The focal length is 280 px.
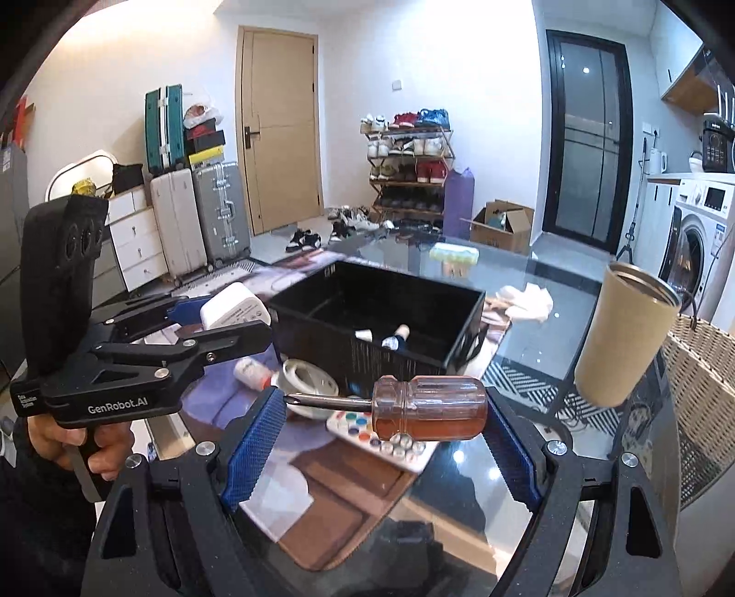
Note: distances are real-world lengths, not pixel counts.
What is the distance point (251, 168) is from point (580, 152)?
291.6cm

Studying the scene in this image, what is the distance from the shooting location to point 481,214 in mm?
1690

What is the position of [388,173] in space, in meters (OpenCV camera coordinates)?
(0.065, -1.159, 2.060)

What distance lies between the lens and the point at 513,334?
1.067ft

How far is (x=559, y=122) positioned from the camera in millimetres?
1625

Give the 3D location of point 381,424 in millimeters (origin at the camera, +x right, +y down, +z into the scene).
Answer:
(0, 41, 105)

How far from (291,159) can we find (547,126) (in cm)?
231.7

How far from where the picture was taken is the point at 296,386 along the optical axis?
0.20m

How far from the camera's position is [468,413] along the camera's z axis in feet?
0.33

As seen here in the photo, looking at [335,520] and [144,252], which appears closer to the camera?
[335,520]

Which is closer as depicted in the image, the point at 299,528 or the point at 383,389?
the point at 383,389

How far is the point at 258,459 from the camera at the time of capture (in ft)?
0.27

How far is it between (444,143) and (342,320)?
191.2 cm

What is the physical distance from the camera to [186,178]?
1.32m

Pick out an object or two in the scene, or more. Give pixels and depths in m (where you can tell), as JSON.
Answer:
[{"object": "wooden door", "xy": [280, 128], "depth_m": 2.110}, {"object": "glass-topped table", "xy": [534, 346]}, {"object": "black open bin", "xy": [367, 312], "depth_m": 0.339}, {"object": "small paint palette", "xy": [359, 424], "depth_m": 0.212}, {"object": "tan tumbler", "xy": [619, 335], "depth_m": 0.173}, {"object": "short screwdriver", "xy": [413, 406], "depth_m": 0.103}]

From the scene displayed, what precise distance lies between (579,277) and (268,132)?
267.2 centimetres

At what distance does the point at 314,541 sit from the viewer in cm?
13.5

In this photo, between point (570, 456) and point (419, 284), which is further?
point (419, 284)
